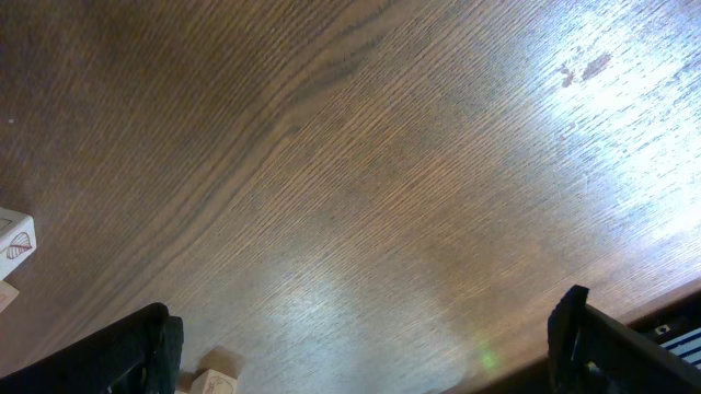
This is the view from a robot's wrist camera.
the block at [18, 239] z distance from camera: 21 cm.
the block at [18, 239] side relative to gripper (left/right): Left.
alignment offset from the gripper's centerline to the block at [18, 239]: Left 20 cm, down 4 cm.
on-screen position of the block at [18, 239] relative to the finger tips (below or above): Above.
